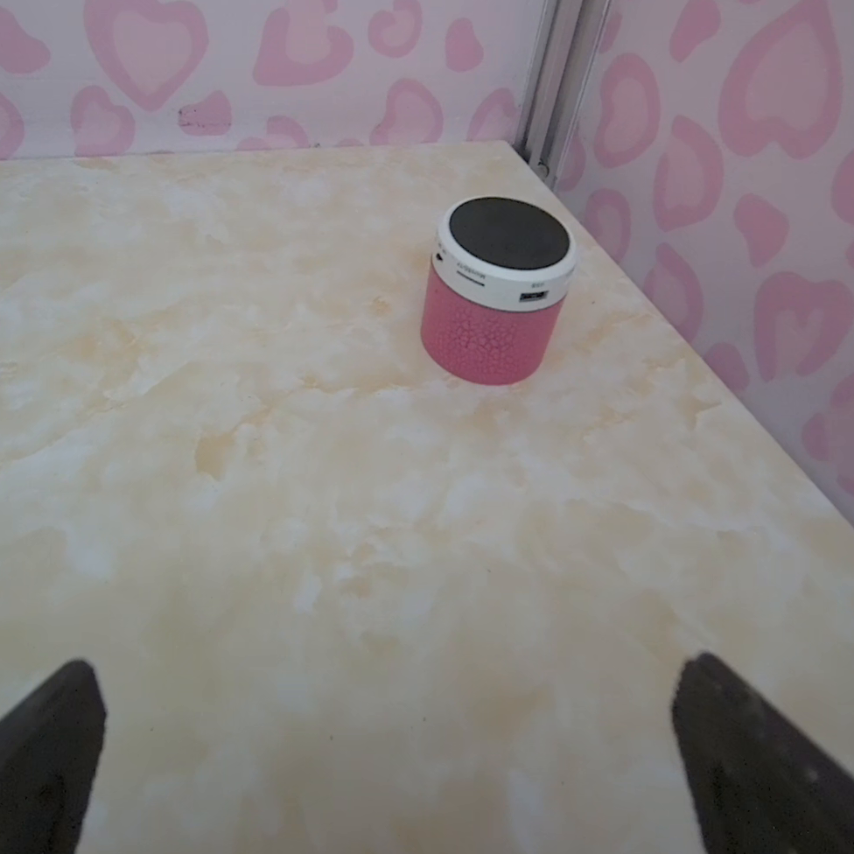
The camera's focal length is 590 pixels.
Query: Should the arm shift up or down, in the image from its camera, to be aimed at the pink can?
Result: up
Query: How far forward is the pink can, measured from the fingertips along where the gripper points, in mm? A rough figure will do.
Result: 167 mm
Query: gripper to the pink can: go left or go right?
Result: right
